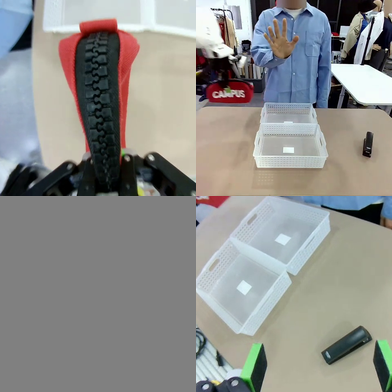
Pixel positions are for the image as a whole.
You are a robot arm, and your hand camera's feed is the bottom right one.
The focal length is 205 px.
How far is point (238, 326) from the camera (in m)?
0.539
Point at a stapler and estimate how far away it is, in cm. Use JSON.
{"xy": [346, 345], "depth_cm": 42.5}
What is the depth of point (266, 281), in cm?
61.7
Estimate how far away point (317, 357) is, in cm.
47.9
